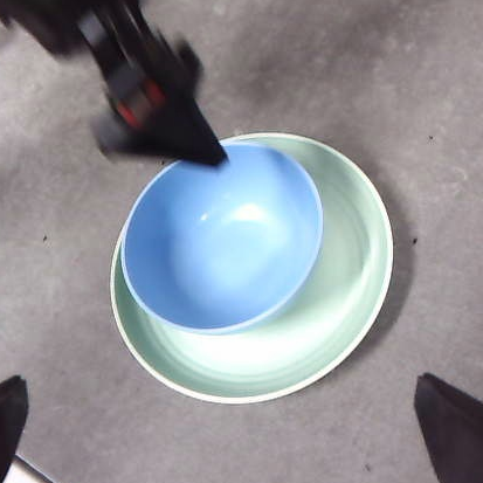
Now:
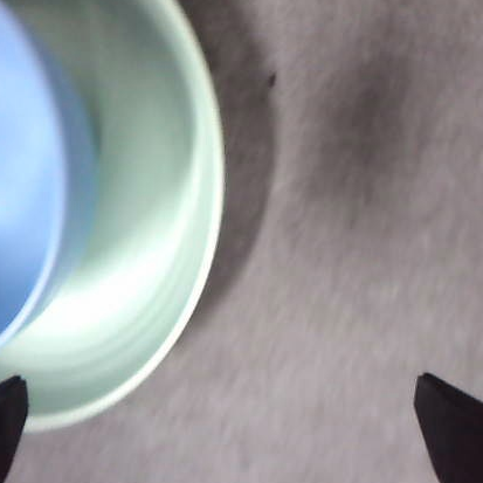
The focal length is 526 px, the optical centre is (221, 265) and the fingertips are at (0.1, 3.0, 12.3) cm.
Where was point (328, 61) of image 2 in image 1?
[448, 237]
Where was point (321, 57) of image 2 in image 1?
[444, 235]
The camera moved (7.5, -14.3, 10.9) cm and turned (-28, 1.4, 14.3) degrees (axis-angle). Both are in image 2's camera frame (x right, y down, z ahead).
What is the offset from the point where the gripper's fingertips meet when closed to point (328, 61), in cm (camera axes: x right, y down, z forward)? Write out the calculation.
Match in image 1: (448, 237)
Lens distortion: small
Corrected for the turn = (448, 237) rotated by (28, -1.4, -14.3) degrees = (423, -117)
Shift in y = -117 - 61 = -178 px
Pixels from centre = -117 - 265 = -382 px
Depth = (focal length * move down - pixels from centre * move ahead) / shift = (526 * (-14.3) - (-382) * 10.9) / (-178) = (-7521.8 - (-4163.8)) / (-178) = -3358 / (-178) = 18.9 cm
Right of the camera = (x - centre x) * depth / focal length = (328 - 221) * 18.9 / 526 = 3.8 cm
Down from the camera = (y - centre y) * depth / focal length = (61 - 265) * 18.9 / 526 = -7.3 cm
From the fingertips = (right, down, depth) - fingertips = (3.8, -7.3, 18.9) - (0.1, 3.0, 12.3) = (3.7, -10.3, 6.6) cm
Between the fingers? no
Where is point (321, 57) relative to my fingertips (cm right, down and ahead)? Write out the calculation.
Match in image 1: (444, 235)
Lens distortion: small
Corrected for the turn = (444, 235) rotated by (28, -1.4, -14.3) degrees = (418, -118)
Shift in y = -118 - 57 = -175 px
Pixels from centre = -118 - 265 = -383 px
Depth = (focal length * move down - pixels from centre * move ahead) / shift = (526 * (-14.3) - (-383) * 10.9) / (-175) = (-7521.8 - (-4174.7)) / (-175) = -3347.1 / (-175) = 19.1 cm
Right of the camera = (x - centre x) * depth / focal length = (321 - 221) * 19.1 / 526 = 3.6 cm
Down from the camera = (y - centre y) * depth / focal length = (57 - 265) * 19.1 / 526 = -7.6 cm
From the fingertips = (right, down, depth) - fingertips = (3.6, -7.6, 19.1) - (0.1, 3.0, 12.3) = (3.5, -10.6, 6.8) cm
Between the fingers? no
